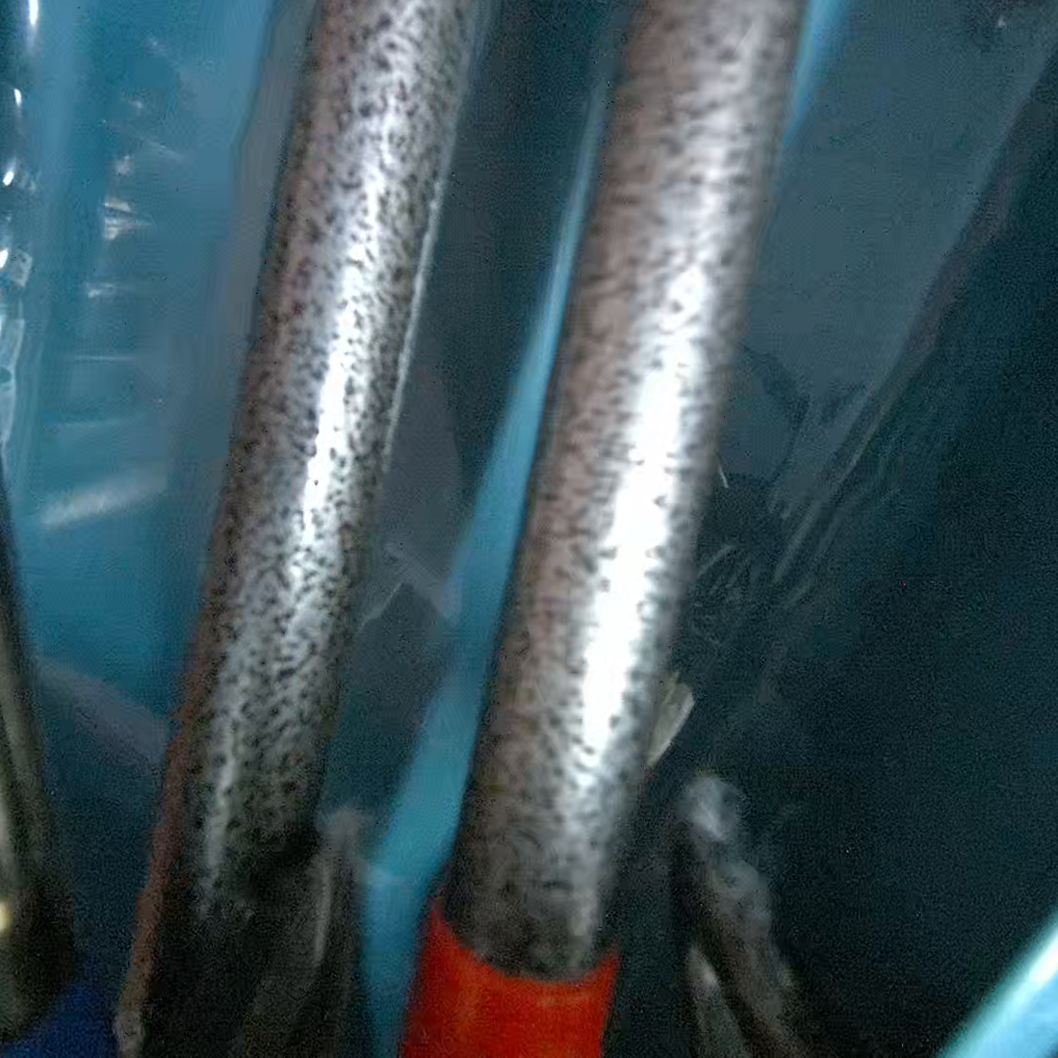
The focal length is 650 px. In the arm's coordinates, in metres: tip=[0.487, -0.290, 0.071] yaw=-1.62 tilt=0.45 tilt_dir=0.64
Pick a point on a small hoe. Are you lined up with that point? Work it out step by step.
Small hoe: at (599, 503)
Where the gripper would land: (558, 691)
Offset right in the picture ~ 0.017 m
Offset up in the picture ~ 0.051 m
Picture right, in the arm's axes = (cos(yaw), sin(yaw)) = (cos(-1.62), sin(-1.62)) = (-0.049, -0.999)
Picture up, in the arm's axes = (-sin(yaw), cos(yaw)) = (0.999, -0.049)
Move = offset right * picture right + offset up * picture up = 0.017 * (-0.049, -0.999) + 0.051 * (0.999, -0.049) = (0.050, -0.019) m
New position = tip + move = (0.487, -0.290) + (0.050, -0.019) = (0.537, -0.309) m
Distance to move = sqrt(0.050**2 + (-0.019)**2) = 0.053 m
Lined up (within 0.02 m)? 0.053 >= 0.02, so no
